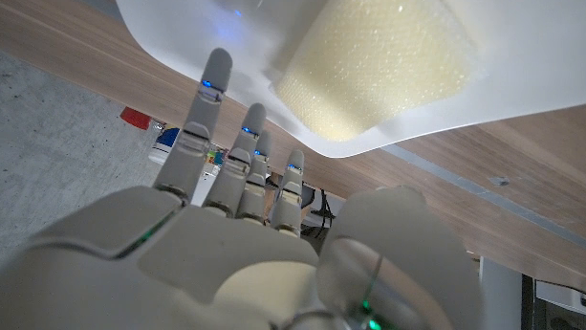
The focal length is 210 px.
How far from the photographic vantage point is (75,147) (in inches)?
21.74

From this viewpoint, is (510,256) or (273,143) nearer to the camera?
(273,143)

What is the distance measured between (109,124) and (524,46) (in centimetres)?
87.4

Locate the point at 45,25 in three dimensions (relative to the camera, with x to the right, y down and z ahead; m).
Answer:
(-0.257, -0.133, 0.220)

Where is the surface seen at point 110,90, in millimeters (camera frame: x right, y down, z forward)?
(-288, -108, 333)

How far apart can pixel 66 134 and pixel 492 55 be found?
0.763 metres

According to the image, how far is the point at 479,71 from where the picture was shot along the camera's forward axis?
0.340 ft

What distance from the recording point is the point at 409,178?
0.273m

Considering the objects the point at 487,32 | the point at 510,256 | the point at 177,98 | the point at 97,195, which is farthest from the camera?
the point at 97,195

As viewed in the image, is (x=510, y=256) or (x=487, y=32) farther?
(x=510, y=256)

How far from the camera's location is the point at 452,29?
92 millimetres

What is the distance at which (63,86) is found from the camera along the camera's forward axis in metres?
0.460

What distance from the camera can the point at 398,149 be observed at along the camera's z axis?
22.0 centimetres

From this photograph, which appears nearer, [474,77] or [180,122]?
[474,77]

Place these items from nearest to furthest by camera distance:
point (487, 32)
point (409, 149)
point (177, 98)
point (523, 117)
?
point (487, 32), point (523, 117), point (409, 149), point (177, 98)

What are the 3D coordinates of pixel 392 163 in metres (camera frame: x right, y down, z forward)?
(0.117, -0.002, 0.251)

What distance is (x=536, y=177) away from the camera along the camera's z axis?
0.188 meters

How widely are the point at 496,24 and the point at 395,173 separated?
206mm

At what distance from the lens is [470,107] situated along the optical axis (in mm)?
120

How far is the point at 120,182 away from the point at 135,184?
5.52 inches

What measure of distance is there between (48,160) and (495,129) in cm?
79.0

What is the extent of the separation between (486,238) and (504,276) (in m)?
1.737

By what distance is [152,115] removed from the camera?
380mm
